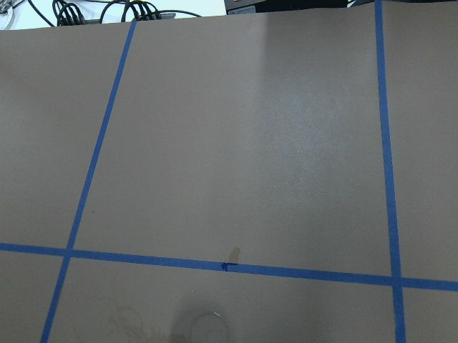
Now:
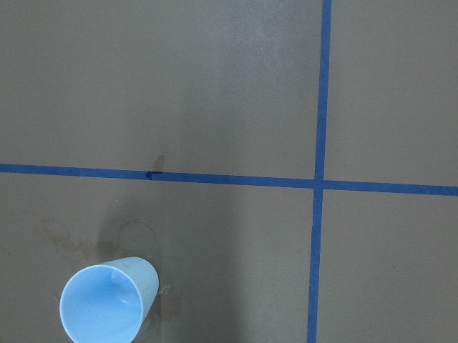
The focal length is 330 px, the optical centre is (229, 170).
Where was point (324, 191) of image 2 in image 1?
[403, 289]
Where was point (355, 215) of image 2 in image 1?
[441, 317]
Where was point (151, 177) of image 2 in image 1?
[226, 269]
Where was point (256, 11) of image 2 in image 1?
[322, 125]
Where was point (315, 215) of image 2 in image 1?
[397, 315]
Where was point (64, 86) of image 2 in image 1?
[154, 184]
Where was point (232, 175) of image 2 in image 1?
[307, 269]
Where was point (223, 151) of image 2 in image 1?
[297, 245]
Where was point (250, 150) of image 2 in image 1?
[323, 245]
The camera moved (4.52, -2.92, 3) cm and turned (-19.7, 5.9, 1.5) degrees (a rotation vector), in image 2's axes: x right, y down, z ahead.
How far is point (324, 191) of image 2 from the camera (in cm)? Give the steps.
Same point in image 1: (403, 289)
Lens distortion: small
Without the rotation = (403, 289) rotated by (19.7, -5.9, -1.5) degrees = (355, 165)
Disparity in x = 355 − 324 = 31 px
Pixels from centre = 355 − 229 = 126 px
Depth = (focal length × move right − pixels from centre × move ahead) ÷ disparity = (330 × 4.52 − 126 × 3) ÷ 31 = (1491.6 − 378) ÷ 31 = 1113.6 ÷ 31 = 35.9 cm
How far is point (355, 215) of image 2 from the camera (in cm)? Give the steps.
Same point in image 1: (441, 317)
Lens distortion: small
Without the rotation = (441, 317) rotated by (19.7, -5.9, -1.5) degrees = (383, 186)
Disparity in y = 186 − 215 = -29 px
Pixels from centre = 186 − 170 = 16 px
Depth = (focal length × move down − pixels from centre × move ahead) ÷ disparity = (330 × (-2.92) − 16 × 3) ÷ (-29) = (-963.6 − 48) ÷ (-29) = -1011.6 ÷ (-29) = 34.9 cm
